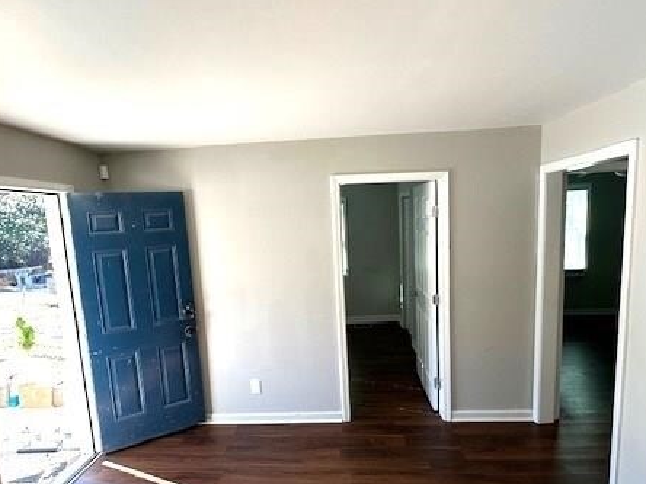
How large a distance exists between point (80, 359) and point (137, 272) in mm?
744

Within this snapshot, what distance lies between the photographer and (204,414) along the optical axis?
121 inches

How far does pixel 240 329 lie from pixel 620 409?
2500 millimetres

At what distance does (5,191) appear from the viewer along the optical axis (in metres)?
2.24

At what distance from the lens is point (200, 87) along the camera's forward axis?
1.69m

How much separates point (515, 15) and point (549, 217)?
6.18 feet

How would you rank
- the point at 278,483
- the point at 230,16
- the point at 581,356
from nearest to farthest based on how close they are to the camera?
1. the point at 230,16
2. the point at 278,483
3. the point at 581,356

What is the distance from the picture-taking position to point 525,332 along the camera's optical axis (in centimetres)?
284

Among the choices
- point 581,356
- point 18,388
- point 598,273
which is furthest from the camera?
point 598,273

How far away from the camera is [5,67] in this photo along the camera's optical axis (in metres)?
1.39

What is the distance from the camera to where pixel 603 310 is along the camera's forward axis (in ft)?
18.6

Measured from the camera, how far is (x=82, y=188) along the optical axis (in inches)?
109

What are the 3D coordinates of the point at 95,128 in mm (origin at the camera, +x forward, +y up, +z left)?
(2287, 670, 1366)

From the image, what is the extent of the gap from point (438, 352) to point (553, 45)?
2.25 meters

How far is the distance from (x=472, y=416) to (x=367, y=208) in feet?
11.2

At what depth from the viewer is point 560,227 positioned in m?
2.71

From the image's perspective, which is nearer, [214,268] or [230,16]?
[230,16]

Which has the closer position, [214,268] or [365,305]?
[214,268]

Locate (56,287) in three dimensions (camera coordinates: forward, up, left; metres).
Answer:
(2.65, -0.33, 1.91)

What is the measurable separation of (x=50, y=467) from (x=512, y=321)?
3.53 meters

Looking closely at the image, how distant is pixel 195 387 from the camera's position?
3001 mm

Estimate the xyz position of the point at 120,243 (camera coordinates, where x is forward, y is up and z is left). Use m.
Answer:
(2.68, -0.02, 1.46)

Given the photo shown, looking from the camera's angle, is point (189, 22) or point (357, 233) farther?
point (357, 233)
